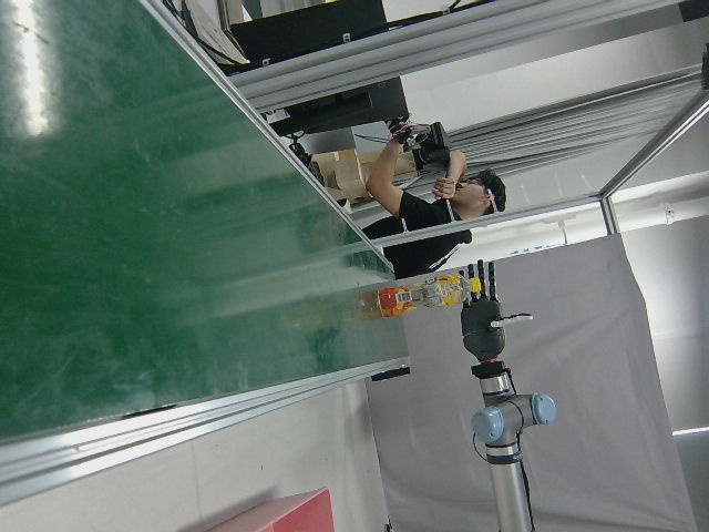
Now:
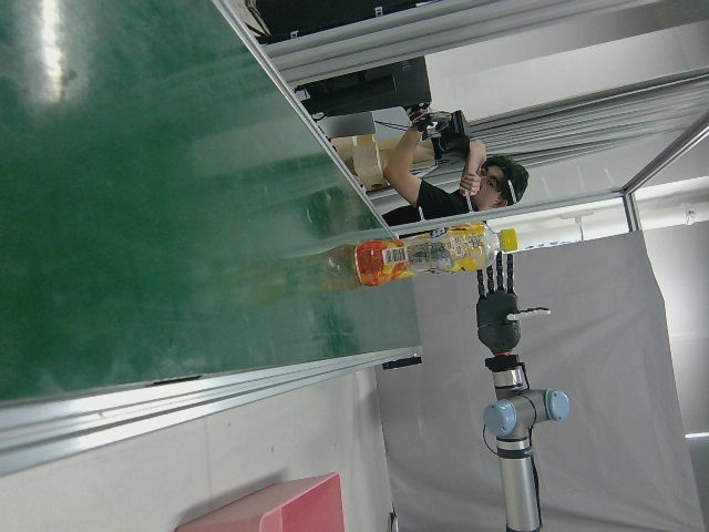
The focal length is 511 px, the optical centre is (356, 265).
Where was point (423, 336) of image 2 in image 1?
[411, 346]
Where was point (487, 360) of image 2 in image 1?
[473, 368]
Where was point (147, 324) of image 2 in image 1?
[132, 353]
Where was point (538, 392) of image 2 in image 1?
[525, 397]
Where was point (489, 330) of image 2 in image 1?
[474, 338]
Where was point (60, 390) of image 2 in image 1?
[48, 426]
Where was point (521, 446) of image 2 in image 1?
[510, 451]
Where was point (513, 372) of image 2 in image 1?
[499, 379]
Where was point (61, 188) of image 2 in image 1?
[43, 228]
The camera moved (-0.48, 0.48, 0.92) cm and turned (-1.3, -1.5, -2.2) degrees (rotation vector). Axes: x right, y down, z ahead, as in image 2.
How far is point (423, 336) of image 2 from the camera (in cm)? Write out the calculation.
Match in image 1: (411, 346)
Lens distortion: small
With the camera's turn undone = (411, 346) rotated by (1.3, 1.5, 2.2) degrees = (421, 337)
Shift in x = 421 − 423 = -2 px, too small to triangulate
Depth ≈ 173.7 cm
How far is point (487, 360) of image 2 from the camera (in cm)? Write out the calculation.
Match in image 1: (473, 368)
Lens distortion: small
With the camera's turn undone = (473, 368) rotated by (1.3, 1.5, 2.2) degrees = (483, 361)
Shift in x = 483 − 487 = -4 px, too small to triangulate
Depth ≈ 133.8 cm
